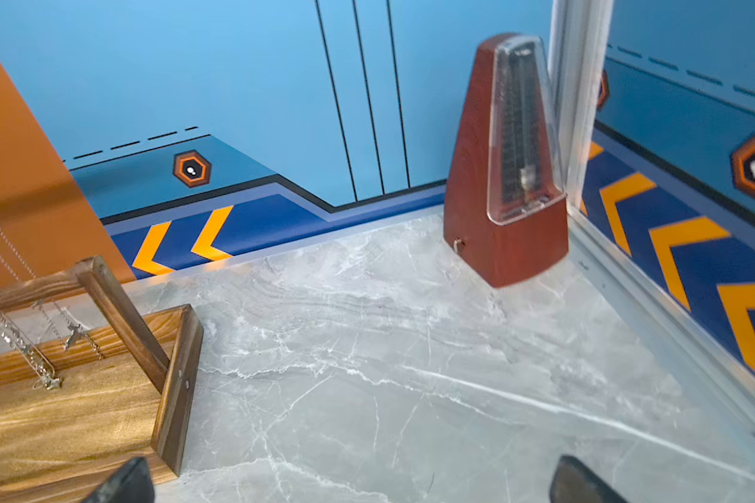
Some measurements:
Operator: If a pan meant to centre the red-brown metronome went the wrong way, which edge of the view would the red-brown metronome drift toward, right or left?
Robot: right
Operator: Should a rope on the red-brown metronome be pulled leftwards to centre it in the frame?
Robot: yes
